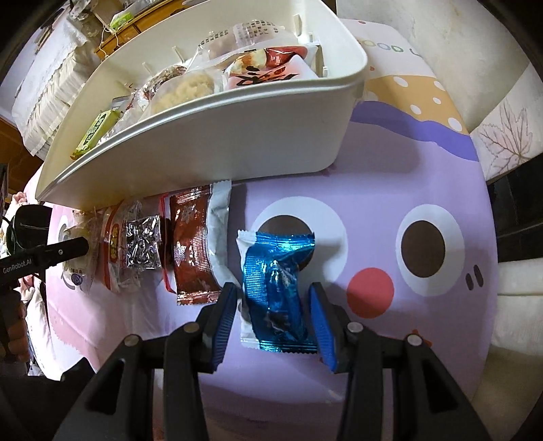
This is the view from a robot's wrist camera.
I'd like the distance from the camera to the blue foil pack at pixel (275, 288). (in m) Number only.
0.108
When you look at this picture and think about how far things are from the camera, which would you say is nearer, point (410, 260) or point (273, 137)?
point (273, 137)
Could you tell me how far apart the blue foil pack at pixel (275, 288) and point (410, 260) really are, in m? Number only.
0.094
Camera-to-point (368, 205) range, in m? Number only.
0.131
